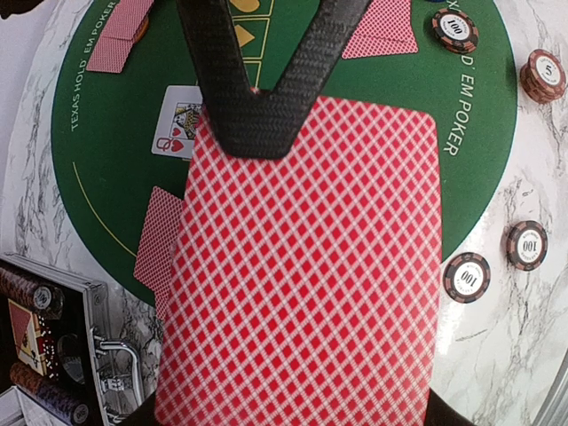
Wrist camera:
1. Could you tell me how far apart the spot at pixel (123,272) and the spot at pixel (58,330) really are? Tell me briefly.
Somewhere around 0.135 m.
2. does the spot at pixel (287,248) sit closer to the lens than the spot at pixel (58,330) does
Yes.
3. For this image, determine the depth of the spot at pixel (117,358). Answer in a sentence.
I'd estimate 0.256 m.
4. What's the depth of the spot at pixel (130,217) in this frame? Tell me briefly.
Roughly 0.244 m from the viewpoint.
